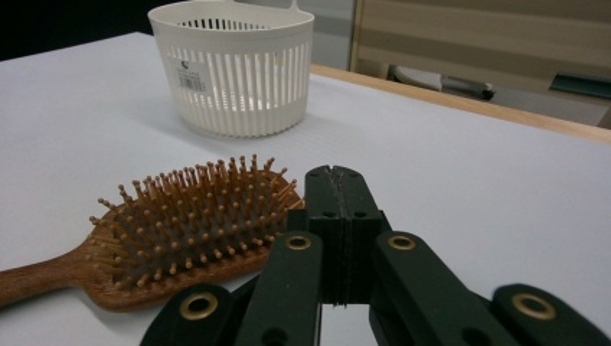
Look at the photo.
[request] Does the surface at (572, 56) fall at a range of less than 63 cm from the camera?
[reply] No
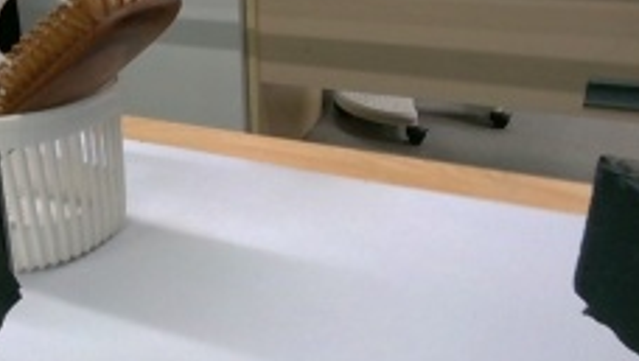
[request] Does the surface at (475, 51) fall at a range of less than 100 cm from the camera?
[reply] No
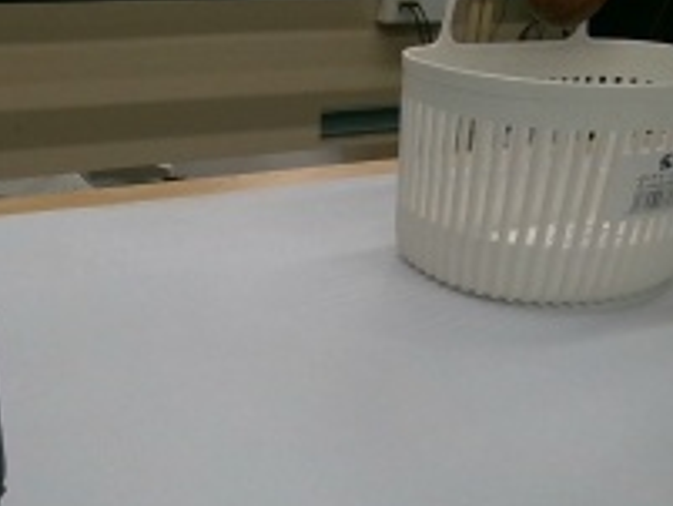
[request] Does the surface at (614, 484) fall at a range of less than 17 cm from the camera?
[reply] No
